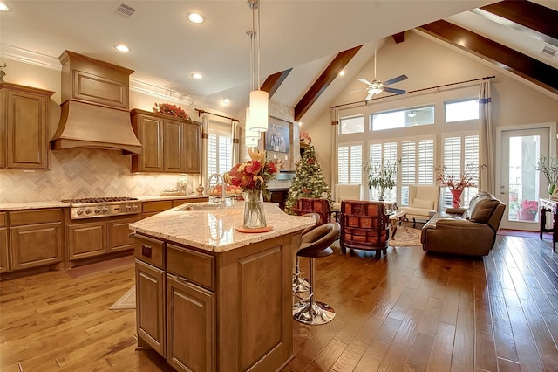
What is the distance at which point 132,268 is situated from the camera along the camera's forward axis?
12.2ft

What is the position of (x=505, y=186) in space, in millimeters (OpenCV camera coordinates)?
(5563, 11, 6320)

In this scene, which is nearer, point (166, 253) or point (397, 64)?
point (166, 253)

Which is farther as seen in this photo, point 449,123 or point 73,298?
point 449,123

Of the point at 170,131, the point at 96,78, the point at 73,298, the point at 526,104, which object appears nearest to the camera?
the point at 73,298

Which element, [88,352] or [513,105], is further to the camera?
[513,105]

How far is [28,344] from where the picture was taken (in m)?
1.99

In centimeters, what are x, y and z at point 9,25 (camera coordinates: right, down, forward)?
(-319, -189, 304)

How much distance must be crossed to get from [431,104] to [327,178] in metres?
3.72

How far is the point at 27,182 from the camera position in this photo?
145 inches

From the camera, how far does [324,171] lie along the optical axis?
905 cm

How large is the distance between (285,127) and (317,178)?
2308 millimetres

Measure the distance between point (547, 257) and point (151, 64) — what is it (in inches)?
273

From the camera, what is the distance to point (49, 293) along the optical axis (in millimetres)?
2863

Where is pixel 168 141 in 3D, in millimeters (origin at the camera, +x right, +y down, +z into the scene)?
(-2097, -837, 4887)

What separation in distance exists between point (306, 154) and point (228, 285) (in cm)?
548

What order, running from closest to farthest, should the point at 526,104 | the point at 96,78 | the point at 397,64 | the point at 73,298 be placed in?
the point at 73,298 → the point at 96,78 → the point at 526,104 → the point at 397,64

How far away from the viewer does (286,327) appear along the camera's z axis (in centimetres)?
179

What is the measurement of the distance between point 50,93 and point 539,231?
9.75 meters

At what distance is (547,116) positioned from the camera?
5.79 m

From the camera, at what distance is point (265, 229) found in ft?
5.37

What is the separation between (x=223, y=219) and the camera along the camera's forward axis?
2154 mm

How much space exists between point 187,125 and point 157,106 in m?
0.63
